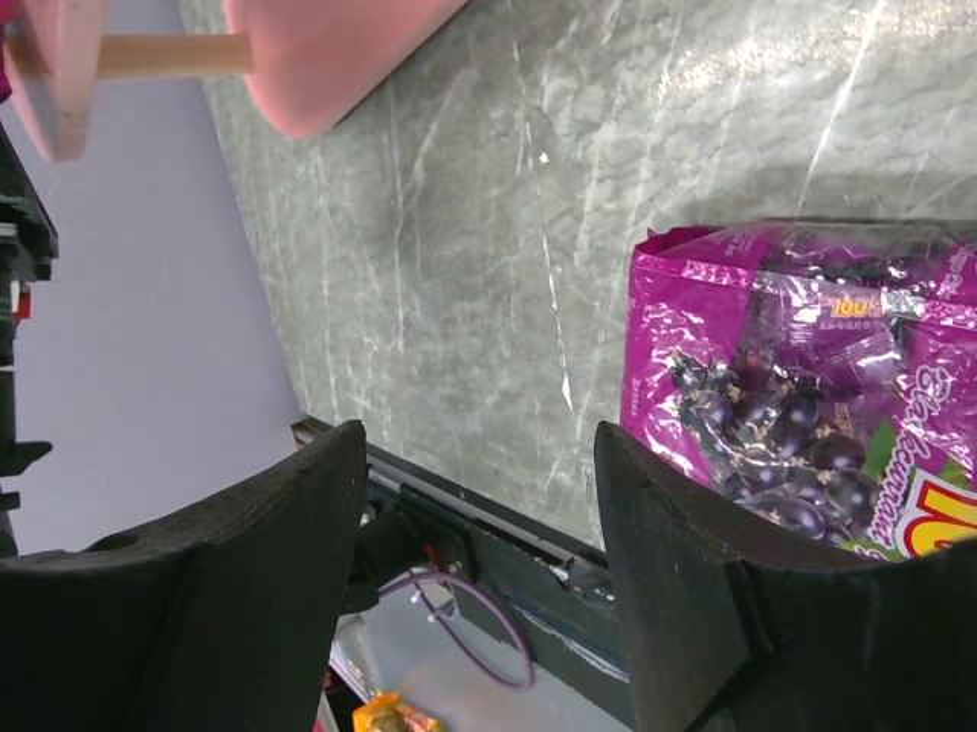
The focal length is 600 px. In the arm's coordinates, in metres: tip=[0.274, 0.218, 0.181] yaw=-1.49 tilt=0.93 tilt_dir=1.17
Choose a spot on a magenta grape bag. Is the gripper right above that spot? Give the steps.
Magenta grape bag: at (802, 354)
Spot straight below the gripper: (713, 324)
Error right in the picture ≈ 0.030 m
Error up in the picture ≈ 0.000 m
Picture right, in the arm's axes = (cos(yaw), sin(yaw)) = (cos(-1.49), sin(-1.49)) = (0.081, -0.997)
Picture up, in the arm's axes = (-sin(yaw), cos(yaw)) = (0.997, 0.081)
Move = error right * picture right + error up * picture up = 0.030 * (0.081, -0.997) + 0.000 * (0.997, 0.081) = (0.002, -0.030) m
Goal = tip + move = (0.274, 0.218) + (0.002, -0.030) = (0.276, 0.188) m
Distance to move = sqrt(0.002^2 + (-0.030)^2) = 0.030 m
Lined up (within 0.02 m)? 0.030 >= 0.02, so no
